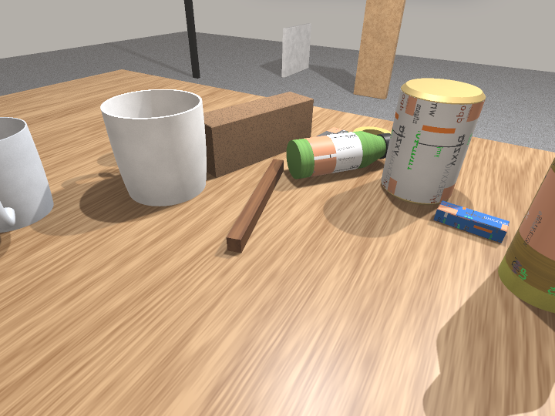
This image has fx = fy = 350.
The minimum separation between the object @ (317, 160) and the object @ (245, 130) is 1.4 inches.
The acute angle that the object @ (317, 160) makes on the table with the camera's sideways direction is 21°.
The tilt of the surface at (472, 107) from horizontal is 90°.
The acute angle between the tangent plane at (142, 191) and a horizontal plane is 84°.
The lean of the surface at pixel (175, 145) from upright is 1°.
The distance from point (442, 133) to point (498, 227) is 3.7 inches.
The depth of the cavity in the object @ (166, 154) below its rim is 3.5 inches.
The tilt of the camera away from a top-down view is 56°.
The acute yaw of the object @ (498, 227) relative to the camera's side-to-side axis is 35°.
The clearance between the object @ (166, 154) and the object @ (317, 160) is 3.6 inches.
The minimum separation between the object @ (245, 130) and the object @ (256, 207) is 1.0 inches.
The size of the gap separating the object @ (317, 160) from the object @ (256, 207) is 0.2 inches.
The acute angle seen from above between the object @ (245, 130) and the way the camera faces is 46°.
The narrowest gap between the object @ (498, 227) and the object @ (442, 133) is 0.4 inches.
